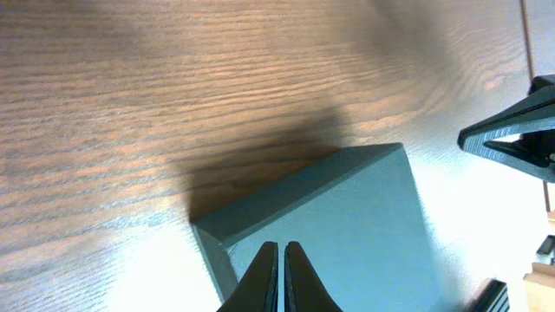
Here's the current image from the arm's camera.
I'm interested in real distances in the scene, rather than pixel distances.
How far off is the spot at pixel (x=237, y=96) from the spot at pixel (x=177, y=250)?
Answer: About 150 mm
What's the depth of the spot at pixel (x=237, y=96) in this frame?
Answer: About 274 mm
How far is the spot at pixel (x=188, y=192) from me, looking through this camera?
Answer: About 247 mm
